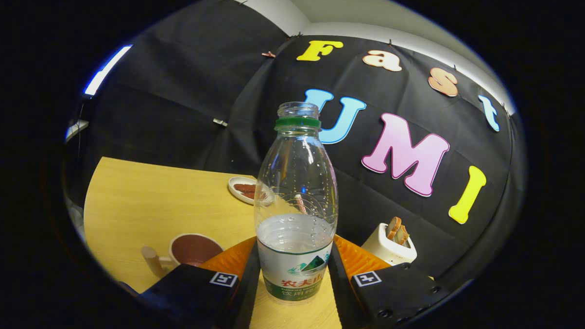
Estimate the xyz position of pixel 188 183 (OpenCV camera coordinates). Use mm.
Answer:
(-397, 77, 512)

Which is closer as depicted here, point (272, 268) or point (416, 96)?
point (272, 268)

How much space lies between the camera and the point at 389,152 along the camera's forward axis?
55.4cm

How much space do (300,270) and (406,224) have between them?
0.612 m

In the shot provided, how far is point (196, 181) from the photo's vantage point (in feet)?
1.814

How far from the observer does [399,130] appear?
0.544 metres

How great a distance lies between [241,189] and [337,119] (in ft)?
1.804

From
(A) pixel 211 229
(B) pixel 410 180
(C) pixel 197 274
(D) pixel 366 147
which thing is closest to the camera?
(C) pixel 197 274

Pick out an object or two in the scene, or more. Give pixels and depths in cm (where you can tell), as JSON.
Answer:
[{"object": "cup", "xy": [191, 251]}, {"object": "uncapped bottle", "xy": [296, 204], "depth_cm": 9.3}]

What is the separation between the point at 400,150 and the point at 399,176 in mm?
117

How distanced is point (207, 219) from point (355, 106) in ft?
2.529

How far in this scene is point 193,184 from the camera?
52.3 cm

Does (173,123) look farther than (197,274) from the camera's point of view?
Yes

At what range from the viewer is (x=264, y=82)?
39.21 inches

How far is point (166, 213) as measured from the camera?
301mm

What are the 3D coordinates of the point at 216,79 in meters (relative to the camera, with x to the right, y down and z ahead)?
(-0.501, -0.649, 0.819)

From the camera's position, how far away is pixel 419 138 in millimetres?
498

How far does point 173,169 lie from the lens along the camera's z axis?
0.549m
